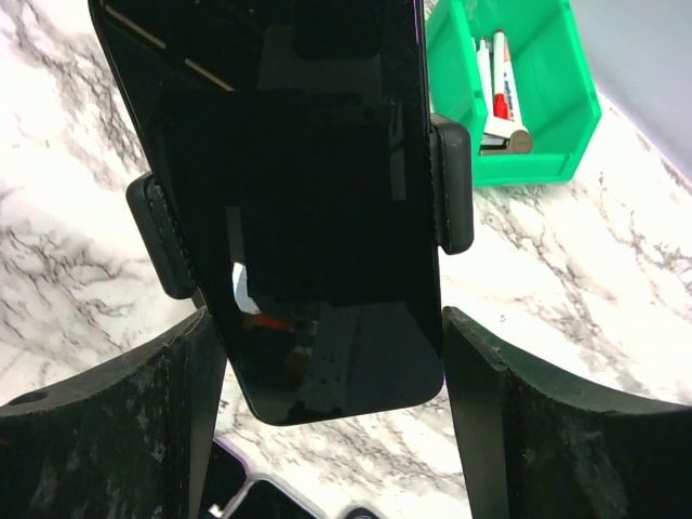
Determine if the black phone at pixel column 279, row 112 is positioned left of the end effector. yes
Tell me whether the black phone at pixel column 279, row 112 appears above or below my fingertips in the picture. above
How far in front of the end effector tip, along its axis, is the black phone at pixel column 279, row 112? 11 millimeters
